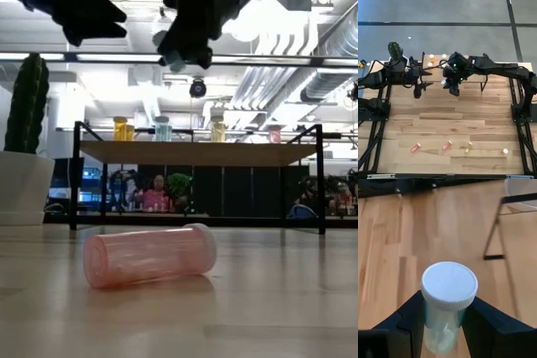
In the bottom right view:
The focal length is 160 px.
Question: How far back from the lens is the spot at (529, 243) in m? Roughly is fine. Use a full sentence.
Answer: Relative to the camera, the spot at (529, 243) sits at a depth of 0.23 m.

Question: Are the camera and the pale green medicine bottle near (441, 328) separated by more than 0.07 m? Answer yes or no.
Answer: yes

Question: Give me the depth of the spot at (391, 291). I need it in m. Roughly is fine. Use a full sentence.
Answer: Looking through the camera, the spot at (391, 291) is about 0.37 m away.

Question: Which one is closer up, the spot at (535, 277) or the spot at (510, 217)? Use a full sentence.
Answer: Of the spot at (535, 277) and the spot at (510, 217), the shallower in depth is the spot at (535, 277).

